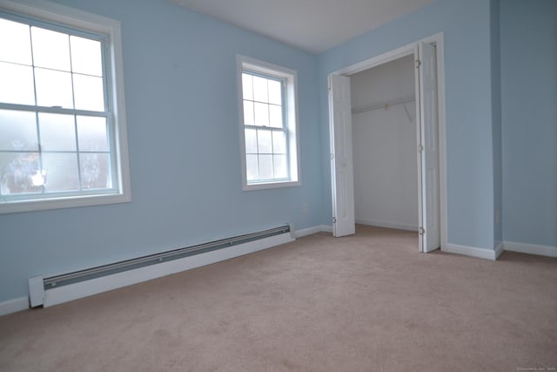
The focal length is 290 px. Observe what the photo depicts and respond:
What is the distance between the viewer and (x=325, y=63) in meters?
4.64

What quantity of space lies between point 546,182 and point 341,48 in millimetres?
3046

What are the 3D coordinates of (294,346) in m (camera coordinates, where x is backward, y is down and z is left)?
(-1.71, 0.93, -0.09)

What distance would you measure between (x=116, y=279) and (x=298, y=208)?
8.40 feet

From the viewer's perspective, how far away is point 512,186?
10.9 ft

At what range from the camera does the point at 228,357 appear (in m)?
1.63

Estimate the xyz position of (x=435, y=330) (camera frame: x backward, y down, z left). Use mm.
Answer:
(-1791, 881, -958)

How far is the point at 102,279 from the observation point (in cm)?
262

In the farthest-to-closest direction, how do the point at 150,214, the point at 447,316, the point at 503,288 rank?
the point at 150,214
the point at 503,288
the point at 447,316

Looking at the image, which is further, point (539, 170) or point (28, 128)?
point (539, 170)

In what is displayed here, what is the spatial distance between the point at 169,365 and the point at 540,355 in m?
1.95

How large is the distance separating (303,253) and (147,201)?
187 cm

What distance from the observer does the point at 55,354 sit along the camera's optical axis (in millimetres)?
1734

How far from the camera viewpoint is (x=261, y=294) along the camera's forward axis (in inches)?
97.0

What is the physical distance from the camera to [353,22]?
3.72 meters

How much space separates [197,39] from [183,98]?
715mm

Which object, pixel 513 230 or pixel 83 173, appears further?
pixel 513 230

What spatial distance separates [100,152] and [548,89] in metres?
4.54

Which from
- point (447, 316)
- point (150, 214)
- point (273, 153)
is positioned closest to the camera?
point (447, 316)

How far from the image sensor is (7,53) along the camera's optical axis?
2.32 m

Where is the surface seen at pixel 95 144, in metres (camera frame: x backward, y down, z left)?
(-2.73, -0.39, 1.70)

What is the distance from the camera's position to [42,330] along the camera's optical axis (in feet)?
6.57

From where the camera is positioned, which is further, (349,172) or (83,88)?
(349,172)
